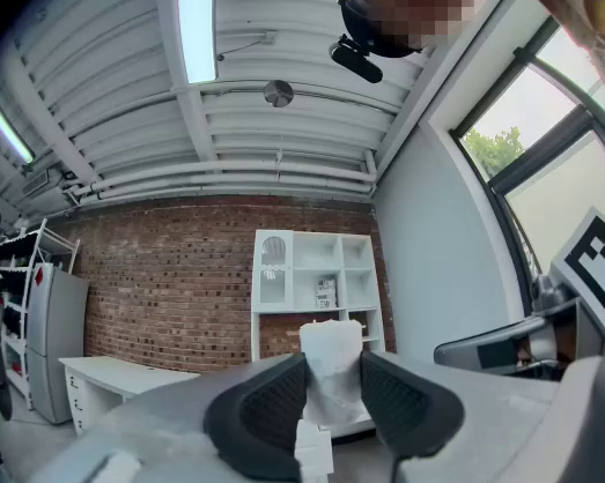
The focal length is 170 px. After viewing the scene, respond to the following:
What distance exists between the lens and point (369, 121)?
150.2 cm

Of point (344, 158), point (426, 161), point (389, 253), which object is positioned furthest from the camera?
point (344, 158)

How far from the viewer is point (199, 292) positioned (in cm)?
148.1

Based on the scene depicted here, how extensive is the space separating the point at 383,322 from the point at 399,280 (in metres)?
0.462

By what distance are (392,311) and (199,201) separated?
2.429 m

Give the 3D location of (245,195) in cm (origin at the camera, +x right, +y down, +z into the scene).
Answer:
(-64.7, -52.4, 197.4)

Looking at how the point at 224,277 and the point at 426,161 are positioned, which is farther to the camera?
the point at 224,277

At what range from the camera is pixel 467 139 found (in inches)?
39.80

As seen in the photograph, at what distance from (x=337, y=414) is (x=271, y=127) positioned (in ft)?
6.662

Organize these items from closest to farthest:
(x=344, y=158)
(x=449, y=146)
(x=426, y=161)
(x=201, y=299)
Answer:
1. (x=449, y=146)
2. (x=426, y=161)
3. (x=201, y=299)
4. (x=344, y=158)

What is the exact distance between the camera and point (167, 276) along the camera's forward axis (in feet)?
4.954

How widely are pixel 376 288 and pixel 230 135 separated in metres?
2.079

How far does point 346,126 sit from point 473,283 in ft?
5.781

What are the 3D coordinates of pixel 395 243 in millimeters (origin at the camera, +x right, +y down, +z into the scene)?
(927, 2, 1610)

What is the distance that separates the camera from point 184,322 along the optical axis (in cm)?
135.0

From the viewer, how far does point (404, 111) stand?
1255 mm

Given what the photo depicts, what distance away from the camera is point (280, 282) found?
49.92 inches

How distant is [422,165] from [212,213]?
209.8 centimetres

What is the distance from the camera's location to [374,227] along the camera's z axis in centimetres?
193.6

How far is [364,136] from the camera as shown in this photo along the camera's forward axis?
166.5 centimetres

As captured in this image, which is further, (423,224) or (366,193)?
(366,193)

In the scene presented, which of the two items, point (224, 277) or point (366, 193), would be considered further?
point (366, 193)

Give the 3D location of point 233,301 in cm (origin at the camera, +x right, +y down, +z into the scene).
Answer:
(-63.3, 52.0, 148.0)
